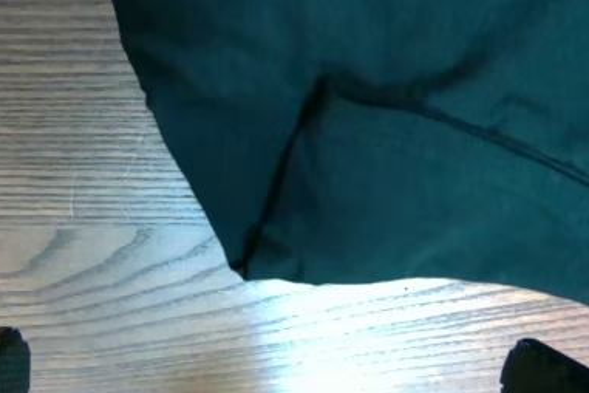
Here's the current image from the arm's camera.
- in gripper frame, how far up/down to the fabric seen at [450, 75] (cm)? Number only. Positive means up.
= 3.0
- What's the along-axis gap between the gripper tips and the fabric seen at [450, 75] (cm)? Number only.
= 9.2
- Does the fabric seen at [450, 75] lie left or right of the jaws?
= right
